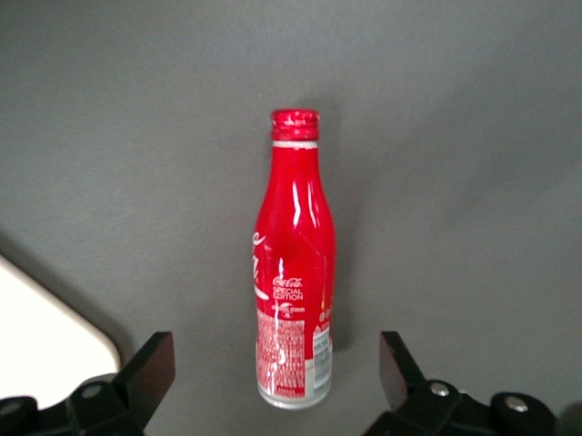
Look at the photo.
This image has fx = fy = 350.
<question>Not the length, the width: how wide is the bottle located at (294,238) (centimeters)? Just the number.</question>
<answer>4.5</answer>
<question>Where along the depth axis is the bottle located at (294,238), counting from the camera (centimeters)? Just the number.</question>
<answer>18.0</answer>
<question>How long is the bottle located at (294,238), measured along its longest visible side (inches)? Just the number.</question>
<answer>6.7</answer>
